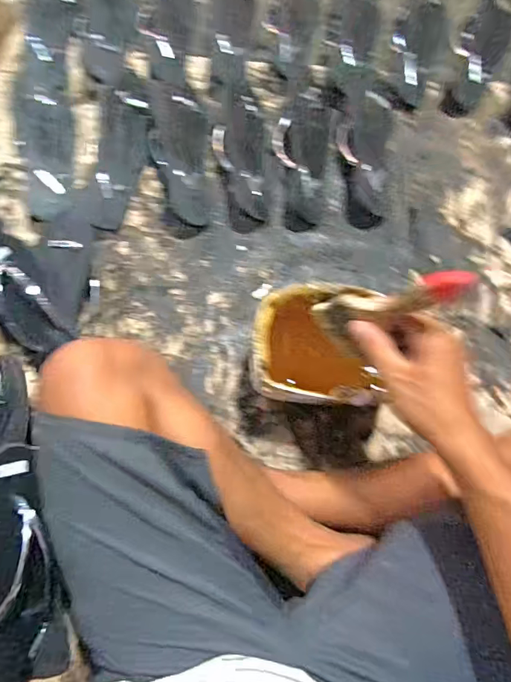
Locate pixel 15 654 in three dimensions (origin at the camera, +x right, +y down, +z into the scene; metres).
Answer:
(-0.273, 0.356, 0.513)

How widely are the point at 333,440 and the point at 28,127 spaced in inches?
25.34

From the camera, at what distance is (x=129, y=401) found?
0.429m

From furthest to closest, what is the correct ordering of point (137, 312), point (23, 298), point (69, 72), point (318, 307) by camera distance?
point (69, 72)
point (137, 312)
point (23, 298)
point (318, 307)

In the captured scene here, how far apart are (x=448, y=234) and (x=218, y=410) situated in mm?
433

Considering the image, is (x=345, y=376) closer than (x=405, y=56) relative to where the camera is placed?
Yes

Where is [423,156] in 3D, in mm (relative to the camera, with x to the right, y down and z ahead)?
(257, -281, 688)

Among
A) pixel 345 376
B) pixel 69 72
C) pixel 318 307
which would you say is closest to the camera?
pixel 318 307

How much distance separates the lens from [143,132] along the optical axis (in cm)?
69.0

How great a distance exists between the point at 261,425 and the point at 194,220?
32.0 centimetres

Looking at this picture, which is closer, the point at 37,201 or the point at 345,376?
the point at 345,376

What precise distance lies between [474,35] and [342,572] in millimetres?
859

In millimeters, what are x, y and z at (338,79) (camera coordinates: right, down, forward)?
(131, -414, 713)

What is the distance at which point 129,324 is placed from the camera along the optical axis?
2.150 ft

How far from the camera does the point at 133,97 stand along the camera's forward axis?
0.682 metres

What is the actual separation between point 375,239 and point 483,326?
20.4 cm

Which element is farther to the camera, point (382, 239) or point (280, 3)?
point (280, 3)

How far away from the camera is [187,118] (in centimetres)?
69.8

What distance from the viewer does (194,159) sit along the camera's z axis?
27.27 inches

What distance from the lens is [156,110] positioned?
2.262 feet

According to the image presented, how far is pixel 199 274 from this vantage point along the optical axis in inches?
26.59

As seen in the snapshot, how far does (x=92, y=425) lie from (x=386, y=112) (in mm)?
623

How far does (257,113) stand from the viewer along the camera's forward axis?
2.300ft
